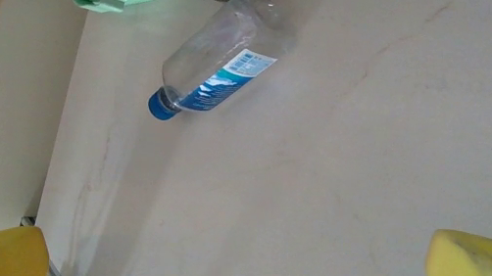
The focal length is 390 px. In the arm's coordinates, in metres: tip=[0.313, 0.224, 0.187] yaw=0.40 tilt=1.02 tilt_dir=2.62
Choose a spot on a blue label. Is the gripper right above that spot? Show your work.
Blue label: at (247, 65)
Going straight down, the gripper lands at: (456, 233)
Error right in the picture ~ -0.128 m
Error up in the picture ~ 0.128 m
Picture right, in the arm's axes = (cos(yaw), sin(yaw)) = (cos(0.40), sin(0.40)) = (0.921, 0.389)
Picture up, in the arm's axes = (-sin(yaw), cos(yaw)) = (-0.389, 0.921)
Move = error right * picture right + error up * picture up = -0.128 * (0.921, 0.389) + 0.128 * (-0.389, 0.921) = (-0.168, 0.068) m
Target = tip + move = (0.313, 0.224) + (-0.168, 0.068) = (0.145, 0.292) m
Length of the move = sqrt((-0.168)**2 + 0.068**2) = 0.181 m
Lined up (within 0.02 m)? 0.181 >= 0.02, so no
